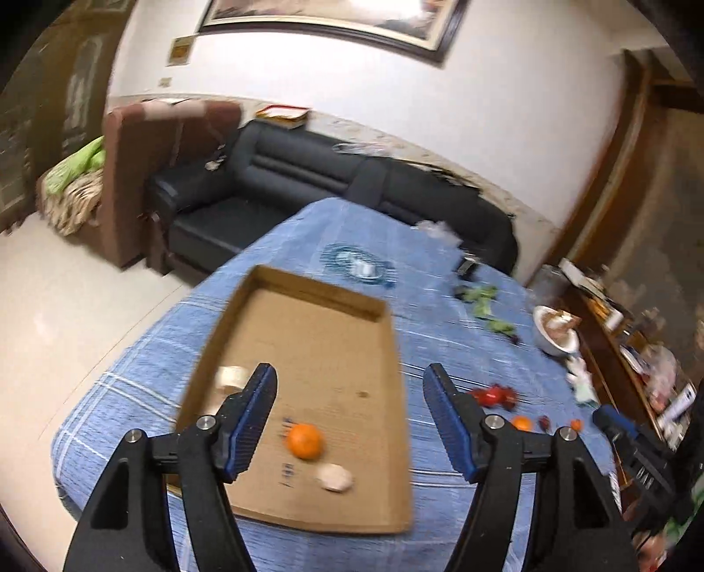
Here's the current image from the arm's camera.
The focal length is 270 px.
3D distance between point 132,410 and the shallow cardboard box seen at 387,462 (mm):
258
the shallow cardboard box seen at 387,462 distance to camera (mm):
238
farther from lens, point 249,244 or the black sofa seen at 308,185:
black sofa seen at 308,185
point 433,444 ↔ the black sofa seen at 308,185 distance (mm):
1410
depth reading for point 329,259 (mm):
508
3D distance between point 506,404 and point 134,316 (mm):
1484
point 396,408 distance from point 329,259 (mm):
315
